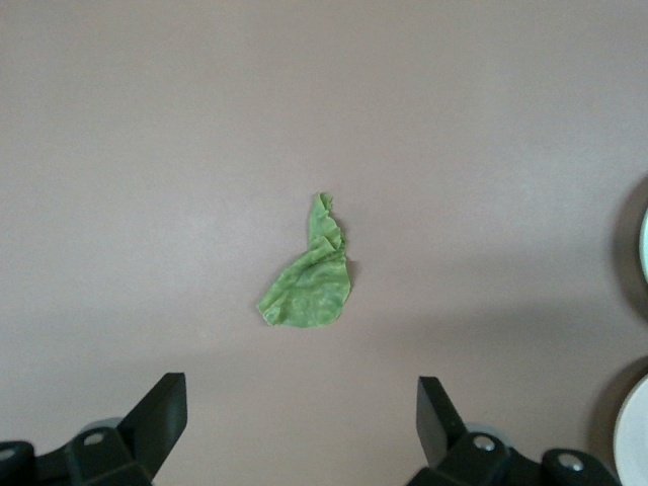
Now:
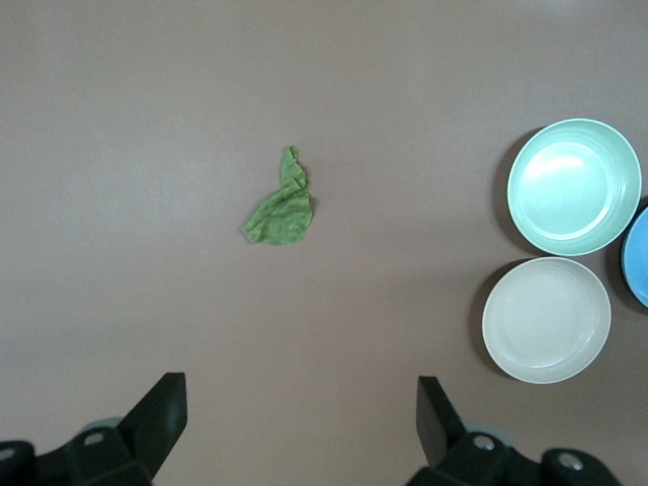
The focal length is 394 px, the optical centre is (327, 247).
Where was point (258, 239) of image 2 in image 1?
[277, 320]
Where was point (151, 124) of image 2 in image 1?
[143, 169]
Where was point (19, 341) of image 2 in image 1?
out of view
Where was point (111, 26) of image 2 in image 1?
[102, 54]
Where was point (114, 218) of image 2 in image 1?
[94, 289]
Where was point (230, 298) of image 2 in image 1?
[238, 400]
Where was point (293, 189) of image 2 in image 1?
[324, 252]
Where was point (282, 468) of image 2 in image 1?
out of view
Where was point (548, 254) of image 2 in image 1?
out of view
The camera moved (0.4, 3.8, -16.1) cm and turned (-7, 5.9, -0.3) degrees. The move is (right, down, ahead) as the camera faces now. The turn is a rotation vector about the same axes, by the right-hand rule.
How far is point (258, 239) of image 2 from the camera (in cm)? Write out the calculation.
Match in image 1: (277, 320)
Lens distortion: small
With the camera's turn undone = (277, 320) rotated by (7, -5.9, 0.3) degrees = (236, 272)
Shift in y = 272 − 239 = 33 px
Pixels from centre = 272 − 247 = 25 px
Depth = (focal length × move down − pixels from centre × move ahead) ÷ shift = (394 × 3.8 − 25 × (-16.1)) ÷ 33 = (1497.2 − (-402.5)) ÷ 33 = 1899.7 ÷ 33 = 57.6 cm
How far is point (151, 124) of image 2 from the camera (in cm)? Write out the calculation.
Match in image 1: (143, 169)
Lens distortion: small
With the camera's turn undone = (143, 169) rotated by (7, -5.9, 0.3) degrees = (84, 110)
Shift in x = 84 − 151 = -67 px
Pixels from centre = 84 − 327 = -243 px
Depth = (focal length × move right − pixels from centre × move ahead) ÷ shift = (394 × 0.4 − (-243) × (-16.1)) ÷ (-67) = (157.6 − 3912.3) ÷ (-67) = -3754.7 ÷ (-67) = 56.0 cm
